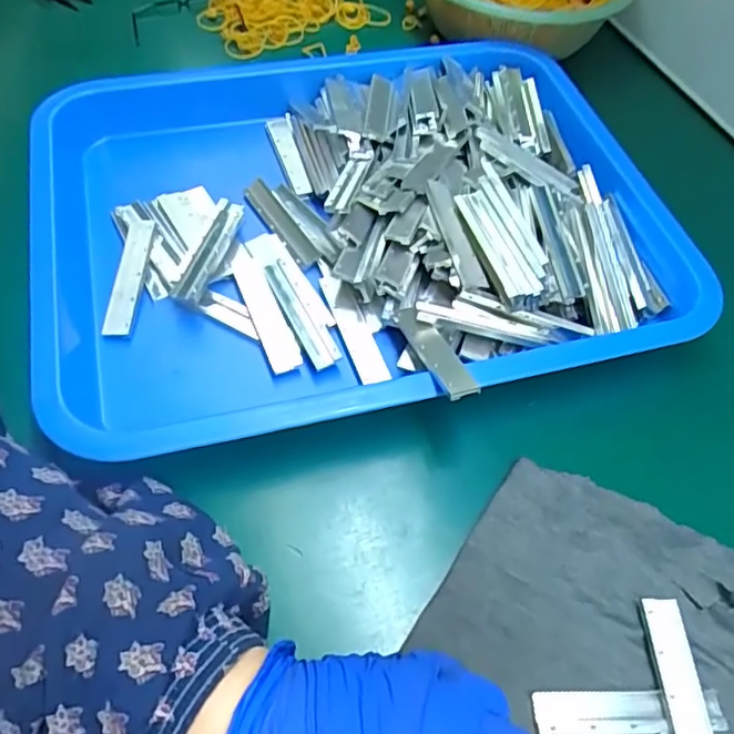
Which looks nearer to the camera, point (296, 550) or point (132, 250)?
point (296, 550)

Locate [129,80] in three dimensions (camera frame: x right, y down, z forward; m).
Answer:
(-0.168, -0.202, 0.454)

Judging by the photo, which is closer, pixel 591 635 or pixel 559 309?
pixel 591 635

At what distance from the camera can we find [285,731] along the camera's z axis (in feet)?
0.707

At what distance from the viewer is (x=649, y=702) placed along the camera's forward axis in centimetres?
28.1

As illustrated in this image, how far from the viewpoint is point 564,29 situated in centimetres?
52.6

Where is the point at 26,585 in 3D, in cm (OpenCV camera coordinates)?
(-12.1, 7.8, 22.9)

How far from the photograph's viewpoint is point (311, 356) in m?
0.368

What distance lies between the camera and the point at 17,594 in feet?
0.743

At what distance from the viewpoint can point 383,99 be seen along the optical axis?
46.8 centimetres

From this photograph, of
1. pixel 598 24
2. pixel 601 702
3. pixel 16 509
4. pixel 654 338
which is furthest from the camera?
pixel 598 24

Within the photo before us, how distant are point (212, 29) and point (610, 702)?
575 mm

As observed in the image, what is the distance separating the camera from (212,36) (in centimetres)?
55.9

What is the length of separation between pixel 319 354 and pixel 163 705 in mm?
197

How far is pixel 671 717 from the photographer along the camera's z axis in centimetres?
27.5

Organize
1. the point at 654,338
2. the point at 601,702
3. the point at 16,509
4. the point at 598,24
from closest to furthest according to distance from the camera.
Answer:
the point at 16,509
the point at 601,702
the point at 654,338
the point at 598,24

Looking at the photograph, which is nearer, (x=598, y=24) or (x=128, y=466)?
(x=128, y=466)

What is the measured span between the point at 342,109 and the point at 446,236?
13.9 centimetres

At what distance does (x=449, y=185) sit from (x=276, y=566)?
254 mm

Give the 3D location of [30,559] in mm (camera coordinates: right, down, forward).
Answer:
(-122, 70, 233)

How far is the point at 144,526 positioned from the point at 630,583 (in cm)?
22.7

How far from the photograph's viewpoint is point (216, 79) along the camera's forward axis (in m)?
0.466

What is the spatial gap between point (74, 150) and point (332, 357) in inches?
10.12
